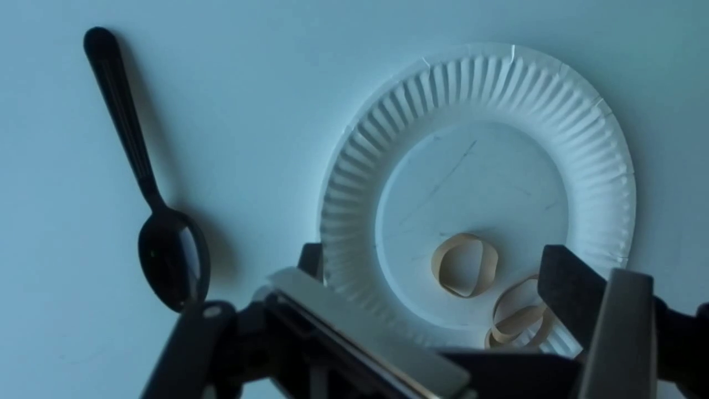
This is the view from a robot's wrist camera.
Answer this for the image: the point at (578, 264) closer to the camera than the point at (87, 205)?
Yes.
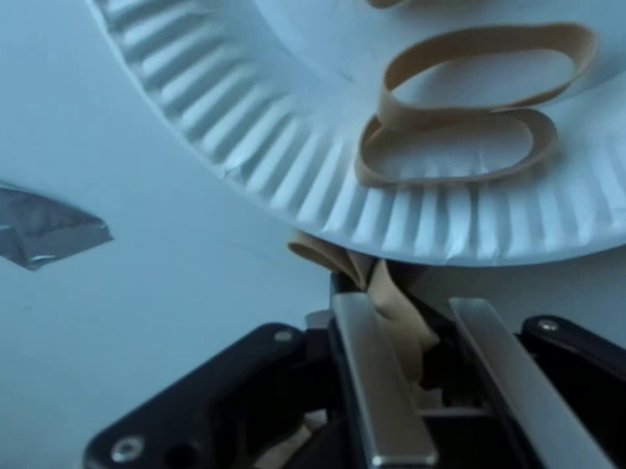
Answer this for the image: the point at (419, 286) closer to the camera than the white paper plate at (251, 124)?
No.
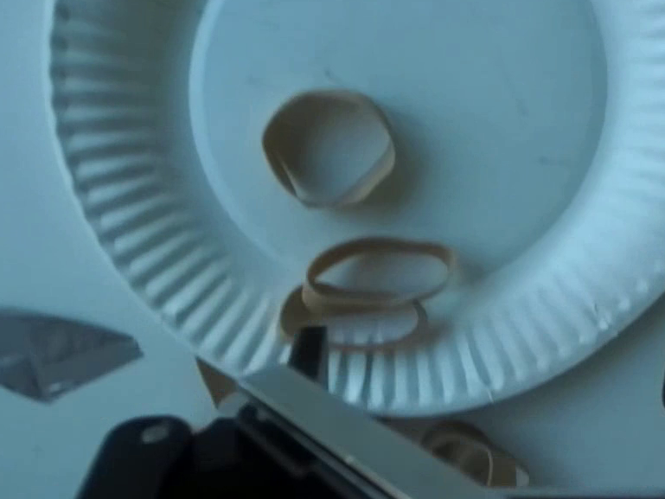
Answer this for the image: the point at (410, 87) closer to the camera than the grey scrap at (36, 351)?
Yes.
